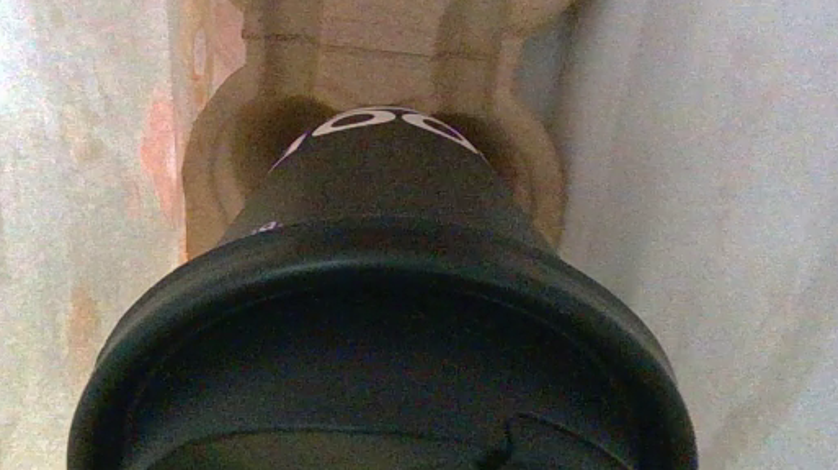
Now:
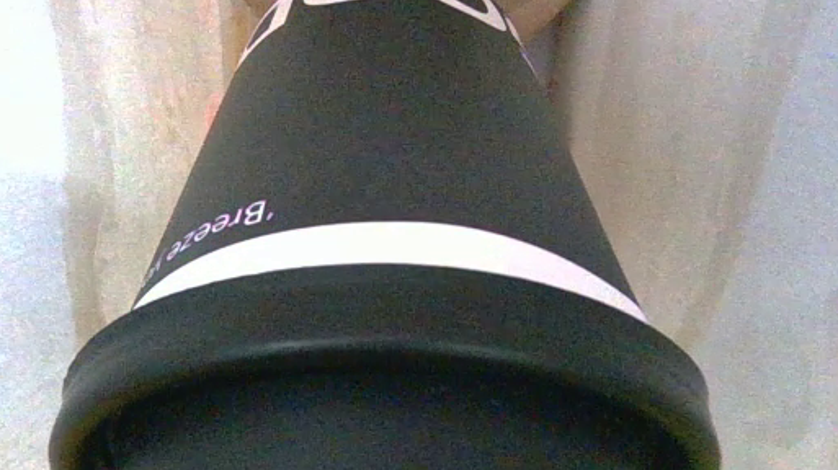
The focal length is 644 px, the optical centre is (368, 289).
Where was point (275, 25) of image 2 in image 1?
moved
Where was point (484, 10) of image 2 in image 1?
moved
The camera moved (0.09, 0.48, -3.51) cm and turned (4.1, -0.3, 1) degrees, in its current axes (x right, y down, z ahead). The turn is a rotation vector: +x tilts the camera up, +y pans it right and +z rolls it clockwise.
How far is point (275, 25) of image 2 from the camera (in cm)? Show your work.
Match in image 1: it moved, so can't triangulate
Depth by eye ≈ 12.6 cm
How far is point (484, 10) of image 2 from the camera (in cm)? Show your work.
Match in image 1: it moved, so can't triangulate
Depth by eye ≈ 12.9 cm
